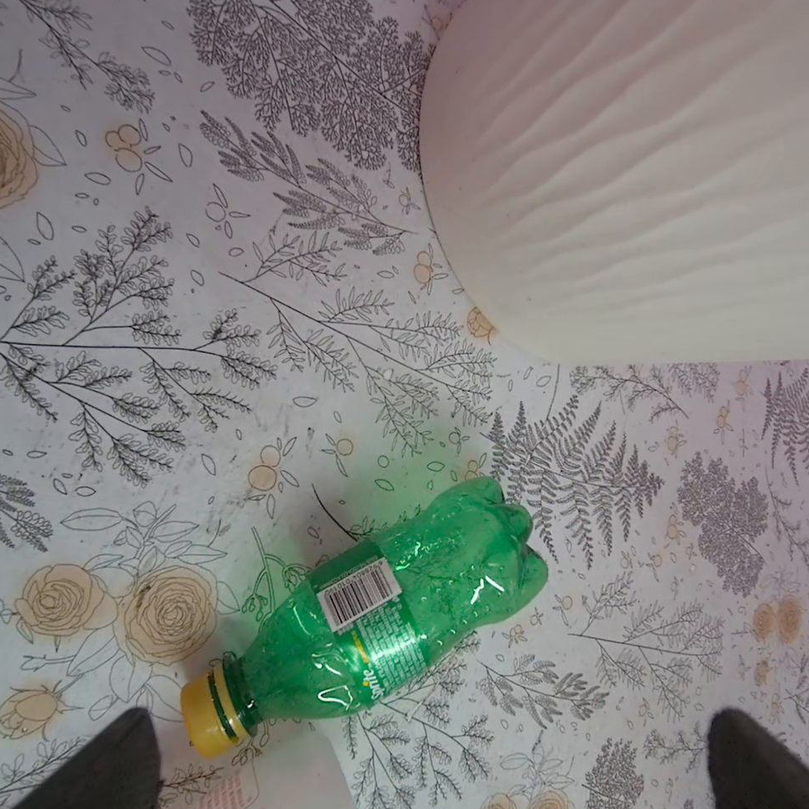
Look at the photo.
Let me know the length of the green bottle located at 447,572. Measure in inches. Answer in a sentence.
Taking its longest dimension, the green bottle located at 447,572 measures about 6.3 inches.
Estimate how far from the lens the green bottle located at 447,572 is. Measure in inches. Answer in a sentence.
The estimated depth of the green bottle located at 447,572 from the camera is 9.5 inches.
